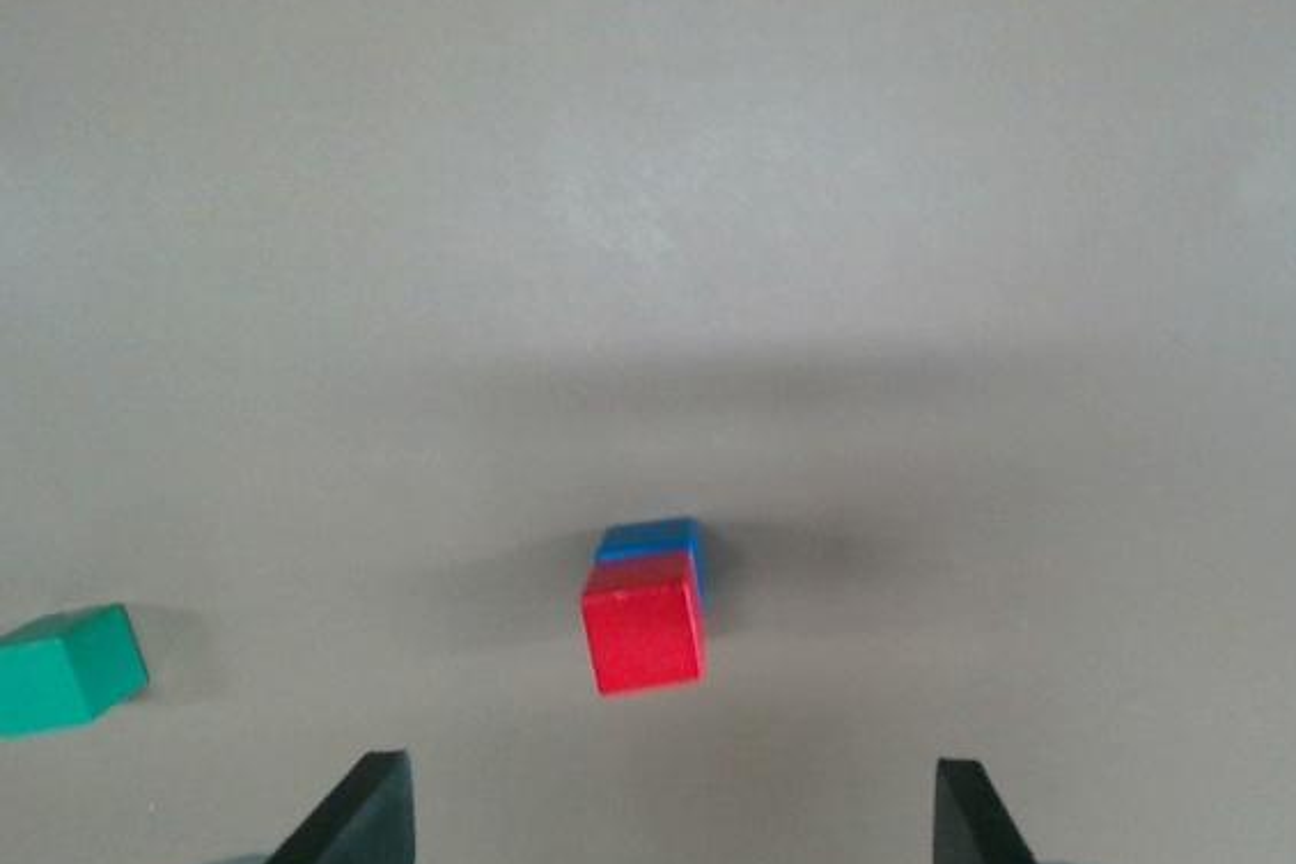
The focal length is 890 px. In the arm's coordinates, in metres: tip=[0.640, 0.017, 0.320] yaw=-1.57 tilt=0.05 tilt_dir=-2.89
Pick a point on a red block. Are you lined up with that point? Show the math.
Red block: at (638, 603)
Where the gripper would land: (706, 464)
Error right in the picture: about -0.030 m
Error up in the picture: about -0.044 m
Picture right, in the arm's axes = (cos(yaw), sin(yaw)) = (cos(-1.57), sin(-1.57)) = (0.001, -1.000)
Picture up, in the arm's axes = (-sin(yaw), cos(yaw)) = (1.000, 0.001)
Move = error right * picture right + error up * picture up = -0.030 * (0.001, -1.000) + (-0.044) * (1.000, 0.001) = (-0.044, 0.030) m
Target = tip + move = (0.640, 0.017) + (-0.044, 0.030) = (0.596, 0.047) m
Distance to move = sqrt((-0.044)^2 + 0.030^2) = 0.053 m
Lined up (within 0.02 m)? 0.053 >= 0.02, so no
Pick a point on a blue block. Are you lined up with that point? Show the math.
Blue block: at (670, 535)
Where the gripper would land: (706, 464)
Error right in the picture: about -0.019 m
Error up in the picture: about -0.032 m
Picture right, in the arm's axes = (cos(yaw), sin(yaw)) = (cos(-1.57), sin(-1.57)) = (0.001, -1.000)
Picture up, in the arm's axes = (-sin(yaw), cos(yaw)) = (1.000, 0.001)
Move = error right * picture right + error up * picture up = -0.019 * (0.001, -1.000) + (-0.032) * (1.000, 0.001) = (-0.032, 0.019) m
Target = tip + move = (0.640, 0.017) + (-0.032, 0.019) = (0.608, 0.036) m
Distance to move = sqrt((-0.032)^2 + 0.019^2) = 0.037 m
Lined up (within 0.02 m)? 0.037 >= 0.02, so no
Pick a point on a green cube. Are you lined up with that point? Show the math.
Green cube: at (69, 665)
Where the gripper would land: (706, 464)
Error right in the picture: about -0.324 m
Error up in the picture: about -0.090 m
Picture right, in the arm's axes = (cos(yaw), sin(yaw)) = (cos(-1.57), sin(-1.57)) = (0.001, -1.000)
Picture up, in the arm's axes = (-sin(yaw), cos(yaw)) = (1.000, 0.001)
Move = error right * picture right + error up * picture up = -0.324 * (0.001, -1.000) + (-0.090) * (1.000, 0.001) = (-0.090, 0.324) m
Target = tip + move = (0.640, 0.017) + (-0.090, 0.324) = (0.550, 0.341) m
Distance to move = sqrt((-0.090)^2 + 0.324^2) = 0.336 m
Lined up (within 0.02 m)? 0.336 >= 0.02, so no
